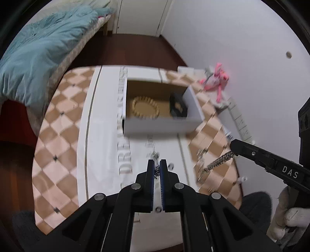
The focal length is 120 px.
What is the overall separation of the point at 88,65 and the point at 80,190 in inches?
51.28

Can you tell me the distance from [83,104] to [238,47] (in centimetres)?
104.5

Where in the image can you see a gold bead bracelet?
[145, 108]

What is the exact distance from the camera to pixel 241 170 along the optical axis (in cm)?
71.0

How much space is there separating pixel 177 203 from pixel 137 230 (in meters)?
0.19

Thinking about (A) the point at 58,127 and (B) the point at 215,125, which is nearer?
(A) the point at 58,127

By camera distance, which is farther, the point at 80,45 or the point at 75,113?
the point at 80,45

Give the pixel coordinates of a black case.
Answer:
(178, 105)

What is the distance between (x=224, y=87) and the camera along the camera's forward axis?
2.675 ft

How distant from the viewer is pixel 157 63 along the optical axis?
126.7 centimetres

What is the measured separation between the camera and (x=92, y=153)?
22.8cm

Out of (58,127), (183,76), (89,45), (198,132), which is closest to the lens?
(58,127)

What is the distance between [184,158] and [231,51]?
951 mm

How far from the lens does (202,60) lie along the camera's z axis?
3.257ft

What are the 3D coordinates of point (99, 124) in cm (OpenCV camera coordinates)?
(-13.6, -1.9, 26.4)

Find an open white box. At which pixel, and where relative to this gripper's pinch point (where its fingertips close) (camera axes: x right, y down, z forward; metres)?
(160, 124), offset (0.010, -0.049, 0.119)

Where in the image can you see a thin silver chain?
(156, 173)

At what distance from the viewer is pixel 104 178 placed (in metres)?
0.21

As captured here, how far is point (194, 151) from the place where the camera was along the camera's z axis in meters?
0.30

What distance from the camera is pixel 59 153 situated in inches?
7.96

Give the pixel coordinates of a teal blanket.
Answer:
[38,54]

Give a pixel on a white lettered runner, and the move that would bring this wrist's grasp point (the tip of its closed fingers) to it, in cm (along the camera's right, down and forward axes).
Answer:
(104, 155), offset (-11.0, 1.5, 10.4)

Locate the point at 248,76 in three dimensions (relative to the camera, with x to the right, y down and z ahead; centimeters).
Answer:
(64.7, -38.4, 57.5)
